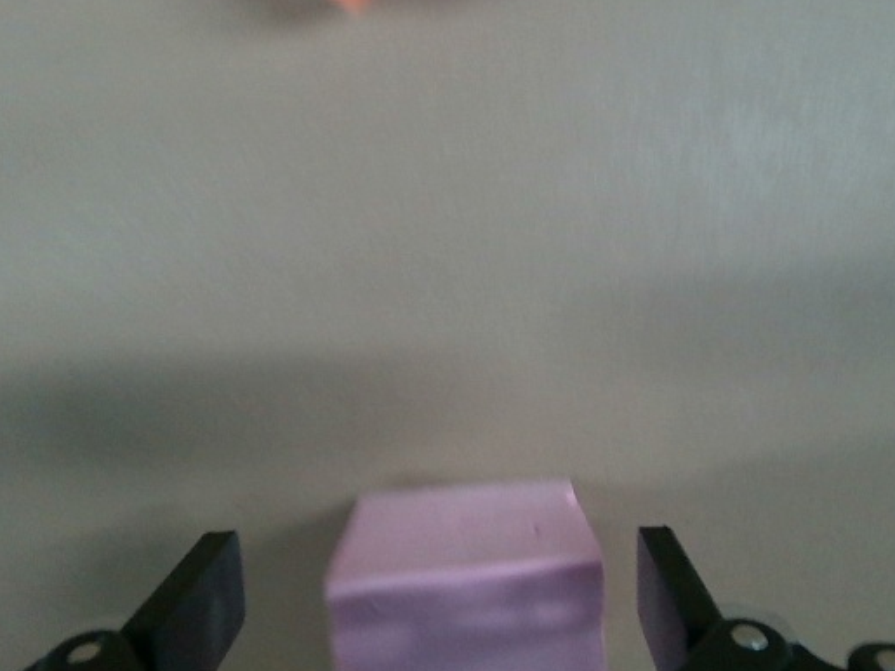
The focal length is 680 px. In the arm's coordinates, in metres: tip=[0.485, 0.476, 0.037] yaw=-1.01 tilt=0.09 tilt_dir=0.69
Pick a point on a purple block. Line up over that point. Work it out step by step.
Purple block: pixel (466, 590)
Where the gripper would land: (443, 537)
Error right in the picture ≈ 0.006 m
Error up in the picture ≈ -0.004 m
Picture right, in the arm's axes = (cos(yaw), sin(yaw)) = (cos(-1.01), sin(-1.01)) = (0.532, -0.847)
Picture up, in the arm's axes = (-sin(yaw), cos(yaw)) = (0.847, 0.532)
Move = error right × picture right + error up × picture up = 0.006 × (0.532, -0.847) + (-0.004) × (0.847, 0.532) = (0.000, -0.007) m
New position = tip + move = (0.485, 0.476) + (0.000, -0.007) = (0.485, 0.469) m
Length of the move = √(0.000² + (-0.007)²) = 0.007 m
Lined up already (within 0.02 m)? 0.007 < 0.02, so yes
